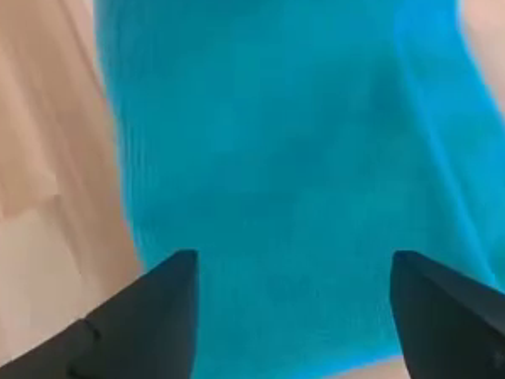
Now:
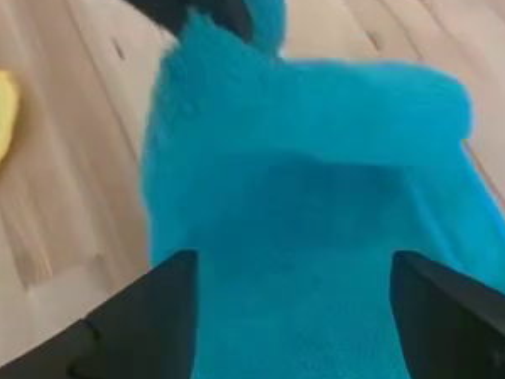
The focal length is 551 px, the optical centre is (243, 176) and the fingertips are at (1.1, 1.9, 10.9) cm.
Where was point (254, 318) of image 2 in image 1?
[232, 268]
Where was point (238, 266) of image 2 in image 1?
[222, 210]
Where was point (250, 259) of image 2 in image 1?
[230, 203]
